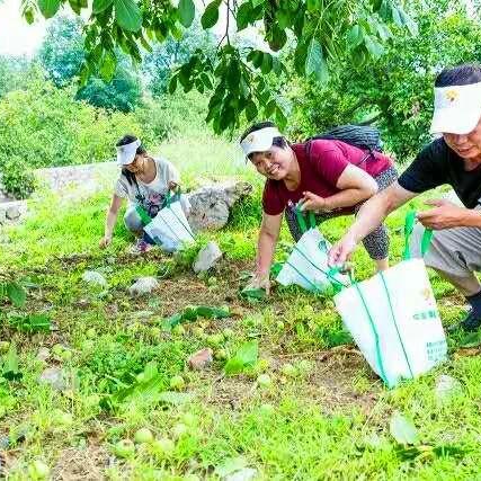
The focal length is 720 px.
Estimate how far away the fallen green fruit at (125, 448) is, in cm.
218.8
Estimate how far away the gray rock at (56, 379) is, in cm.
282.6
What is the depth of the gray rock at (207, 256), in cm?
508.6
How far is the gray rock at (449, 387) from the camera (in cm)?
257.2
